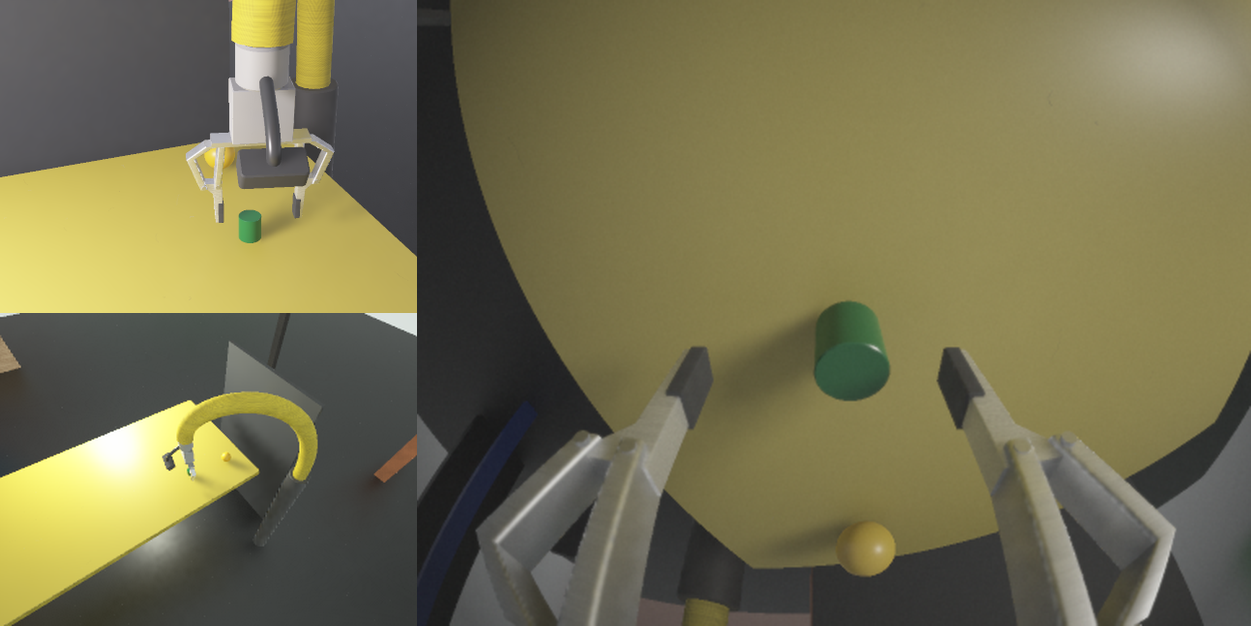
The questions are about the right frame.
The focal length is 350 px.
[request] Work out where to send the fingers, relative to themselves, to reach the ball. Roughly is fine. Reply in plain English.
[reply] The displacement from the fingertips to the ball in the end-effector frame is 2 centimetres to the right, 16 centimetres down and 1 centimetre forward.
